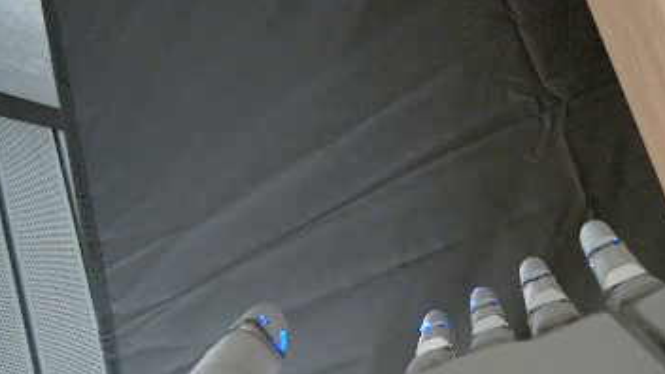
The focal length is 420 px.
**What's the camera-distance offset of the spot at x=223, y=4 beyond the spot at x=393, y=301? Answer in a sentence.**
Along the optical axis, the spot at x=223, y=4 is offset behind the spot at x=393, y=301 by 208 millimeters.

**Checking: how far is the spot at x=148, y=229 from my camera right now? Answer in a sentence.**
From the viewpoint of this photo, the spot at x=148, y=229 is 750 millimeters away.

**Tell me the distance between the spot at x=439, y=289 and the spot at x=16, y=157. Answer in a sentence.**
In the real scene, the spot at x=439, y=289 and the spot at x=16, y=157 are separated by 1442 millimeters, point to point.

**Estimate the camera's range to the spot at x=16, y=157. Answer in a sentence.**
The z-distance from the camera to the spot at x=16, y=157 is 1494 millimeters.

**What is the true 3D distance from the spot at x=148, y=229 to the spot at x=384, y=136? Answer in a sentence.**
Between the spot at x=148, y=229 and the spot at x=384, y=136, the distance is 418 millimeters.

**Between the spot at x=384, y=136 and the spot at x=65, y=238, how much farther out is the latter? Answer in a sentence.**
Relative to the camera, the spot at x=65, y=238 is deeper than the spot at x=384, y=136 by 901 millimeters.

